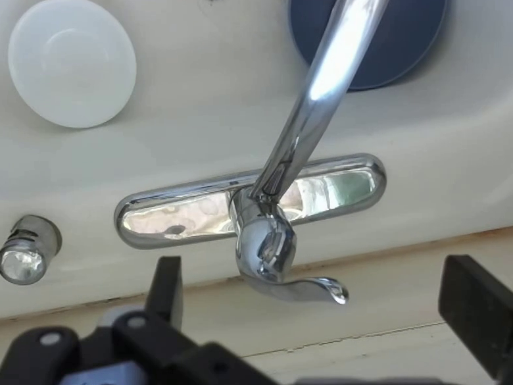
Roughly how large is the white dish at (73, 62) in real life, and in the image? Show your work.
Physical size ≈ 13.7 cm
Edge pixels: (28, 106), (116, 18)
Size in pixels = √((116 − 28)² + (106 − 18)²) = 124 px
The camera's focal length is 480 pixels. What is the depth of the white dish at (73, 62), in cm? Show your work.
Distance from the camera = focal length × physical size / size in pixels = 480 × 13.7 / 124 = 53.0 cm
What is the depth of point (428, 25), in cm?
51.6
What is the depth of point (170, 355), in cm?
9.9
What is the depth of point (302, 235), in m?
0.466
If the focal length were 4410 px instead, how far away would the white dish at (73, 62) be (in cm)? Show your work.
Distance from the camera = focal length × physical size / size in pixels = 4410 × 13.7 / 124 = 487.2 cm
